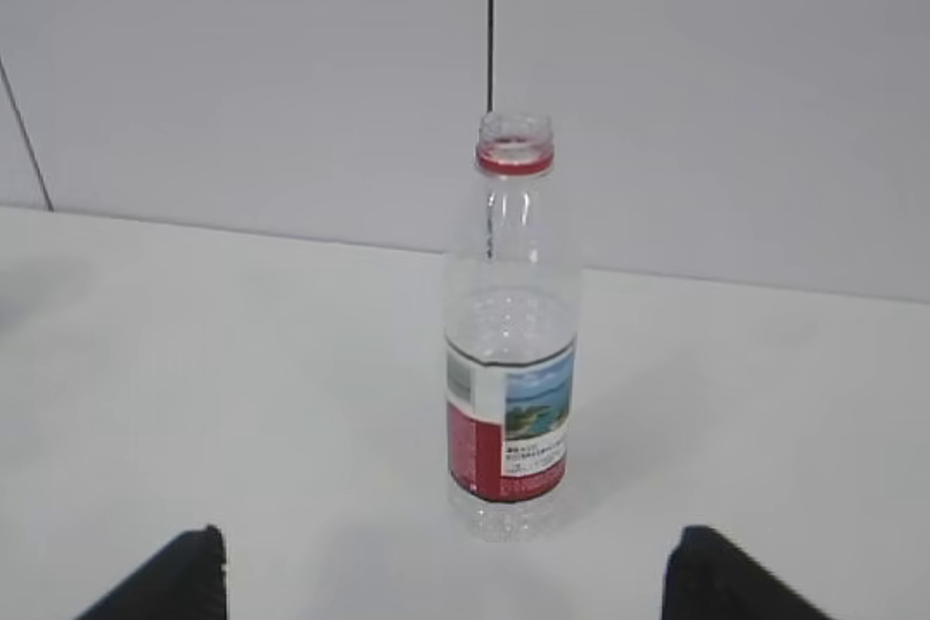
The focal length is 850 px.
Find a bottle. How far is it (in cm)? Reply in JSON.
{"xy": [514, 263], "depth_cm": 35.1}
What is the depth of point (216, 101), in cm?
66.0
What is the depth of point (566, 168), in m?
0.622
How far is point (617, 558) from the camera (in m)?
0.438
